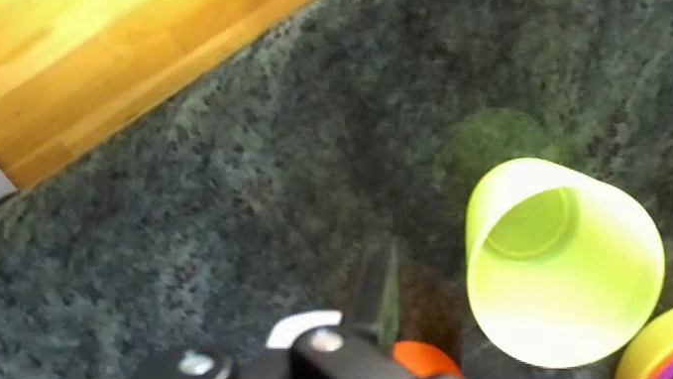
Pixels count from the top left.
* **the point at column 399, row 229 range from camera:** 35.3cm
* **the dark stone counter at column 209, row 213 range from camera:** 35.5cm
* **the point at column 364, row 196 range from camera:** 34.9cm
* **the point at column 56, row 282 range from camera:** 36.6cm
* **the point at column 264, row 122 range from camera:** 34.2cm
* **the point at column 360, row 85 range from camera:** 33.6cm
